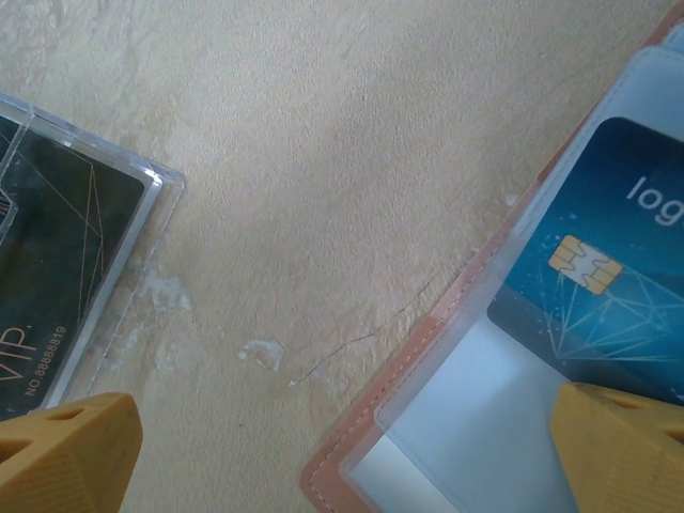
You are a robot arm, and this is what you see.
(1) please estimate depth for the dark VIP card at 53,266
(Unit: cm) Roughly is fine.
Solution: 13 centimeters, roughly.
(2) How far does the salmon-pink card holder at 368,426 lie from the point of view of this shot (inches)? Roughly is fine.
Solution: I'd estimate 4 inches.
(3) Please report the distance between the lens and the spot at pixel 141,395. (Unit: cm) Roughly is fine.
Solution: About 14 centimeters from the camera.
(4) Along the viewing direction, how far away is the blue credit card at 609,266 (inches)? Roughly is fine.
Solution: The blue credit card at 609,266 sits about 3 inches away.
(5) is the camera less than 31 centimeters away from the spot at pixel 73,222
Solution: yep
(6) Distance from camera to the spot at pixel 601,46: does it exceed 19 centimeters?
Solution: nope
